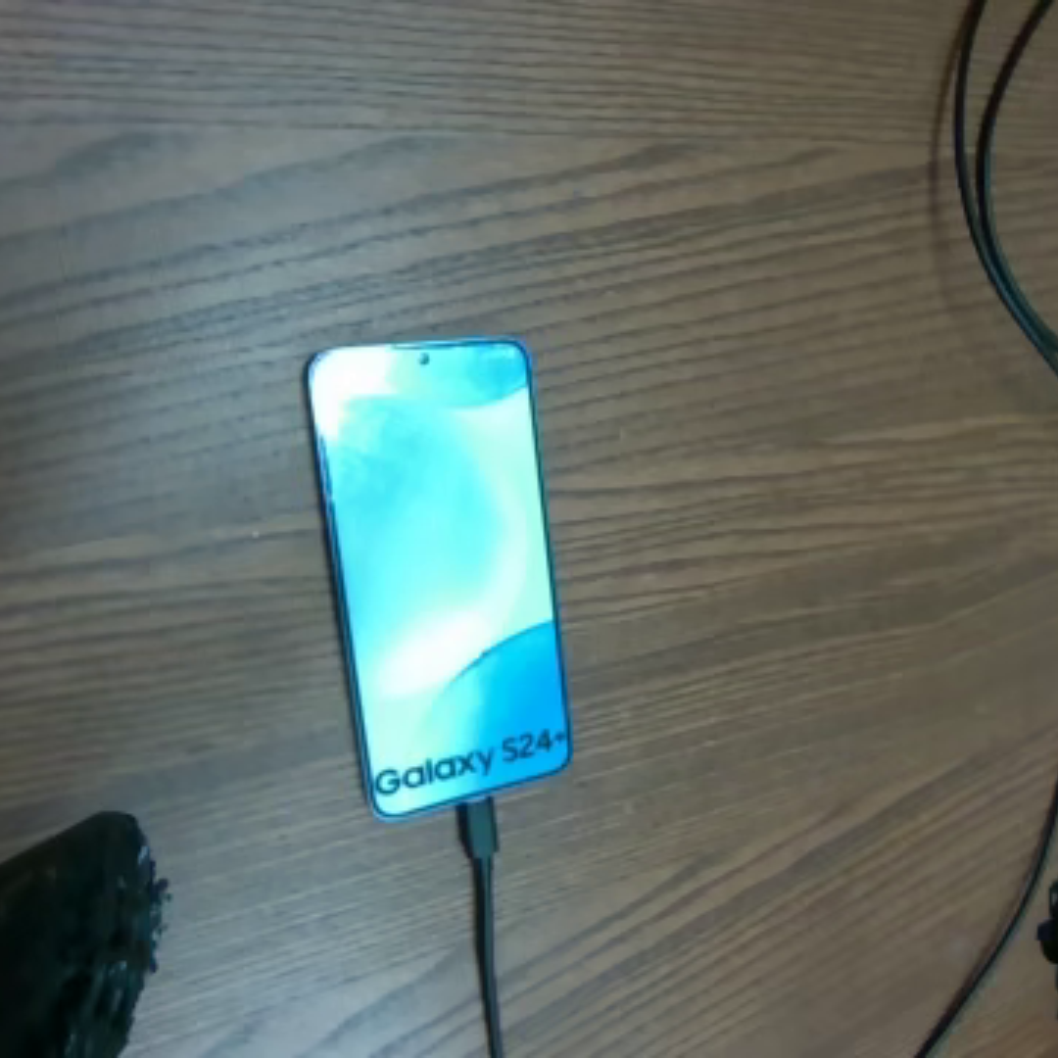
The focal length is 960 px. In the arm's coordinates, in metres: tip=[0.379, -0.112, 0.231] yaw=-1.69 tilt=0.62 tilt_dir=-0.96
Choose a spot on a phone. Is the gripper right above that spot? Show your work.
Phone: at (421, 407)
Going straight down, the gripper lands at: (266, 592)
Gap right in the image ≈ 0.048 m
Gap up in the image ≈ 0.060 m
Image right, in the arm's axes = (cos(yaw), sin(yaw)) = (cos(-1.69), sin(-1.69)) = (-0.119, -0.993)
Image up, in the arm's axes = (-sin(yaw), cos(yaw)) = (0.993, -0.119)
Move = gap right · image right + gap up · image up = 0.048 · (-0.119, -0.993) + 0.060 · (0.993, -0.119) = (0.054, -0.055) m
Target = tip + move = (0.379, -0.112) + (0.054, -0.055) = (0.433, -0.167) m
Length of the move = √(0.054² + (-0.055)²) = 0.077 m
Lined up (within 0.02 m)? 0.077 ≥ 0.02, so no
